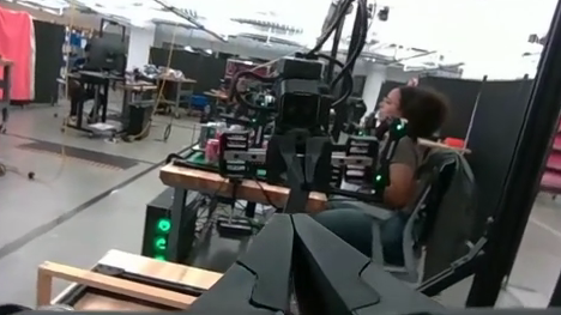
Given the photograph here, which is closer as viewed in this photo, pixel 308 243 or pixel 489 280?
pixel 308 243

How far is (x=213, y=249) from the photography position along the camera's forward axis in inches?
103.66

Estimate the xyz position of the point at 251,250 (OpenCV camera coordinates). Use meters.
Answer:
(-0.006, 0.019, 0.079)

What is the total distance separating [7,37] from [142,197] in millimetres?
3376

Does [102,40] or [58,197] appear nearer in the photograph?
[58,197]

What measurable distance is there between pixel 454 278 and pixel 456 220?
1.334 meters

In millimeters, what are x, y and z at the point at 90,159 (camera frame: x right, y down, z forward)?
(-2294, 29, 4541)

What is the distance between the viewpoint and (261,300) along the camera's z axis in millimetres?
60

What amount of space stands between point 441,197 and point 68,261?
89.24 inches

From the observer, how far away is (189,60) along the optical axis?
218.81 inches

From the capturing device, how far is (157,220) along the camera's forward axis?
7.205 feet

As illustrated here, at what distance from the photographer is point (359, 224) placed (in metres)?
1.917

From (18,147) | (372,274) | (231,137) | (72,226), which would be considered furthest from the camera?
(18,147)

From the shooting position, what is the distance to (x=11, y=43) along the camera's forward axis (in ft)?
16.703

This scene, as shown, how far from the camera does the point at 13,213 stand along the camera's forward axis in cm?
288.2

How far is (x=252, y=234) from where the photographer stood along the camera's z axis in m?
2.733

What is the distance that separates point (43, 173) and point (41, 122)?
7.252 feet

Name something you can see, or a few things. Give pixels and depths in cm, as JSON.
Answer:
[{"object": "person", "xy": [406, 143], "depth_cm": 204.3}]
